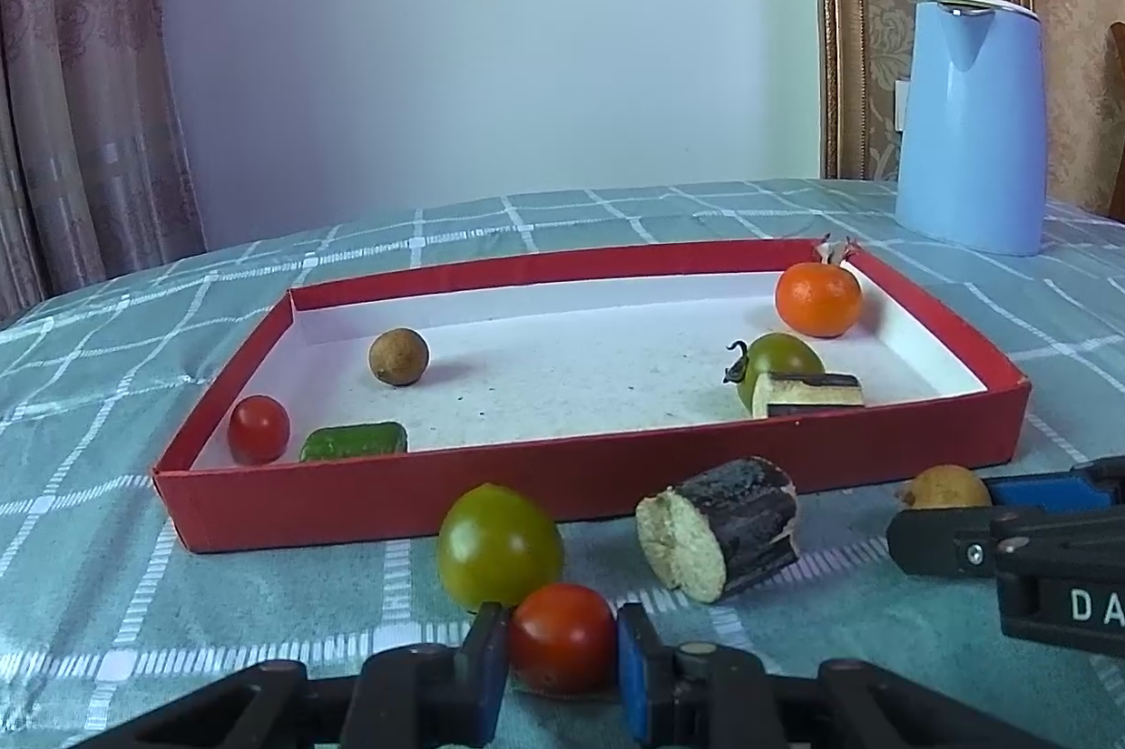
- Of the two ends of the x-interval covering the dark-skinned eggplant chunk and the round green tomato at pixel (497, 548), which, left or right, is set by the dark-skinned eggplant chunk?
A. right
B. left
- A. right
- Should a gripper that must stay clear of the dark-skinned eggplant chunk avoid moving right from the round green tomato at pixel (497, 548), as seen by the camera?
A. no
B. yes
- B. yes
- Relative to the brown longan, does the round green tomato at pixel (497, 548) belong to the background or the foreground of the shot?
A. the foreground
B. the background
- A. the foreground
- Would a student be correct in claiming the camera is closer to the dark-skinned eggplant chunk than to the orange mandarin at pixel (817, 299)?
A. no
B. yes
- B. yes
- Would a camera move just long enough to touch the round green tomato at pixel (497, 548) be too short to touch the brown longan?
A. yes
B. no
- A. yes
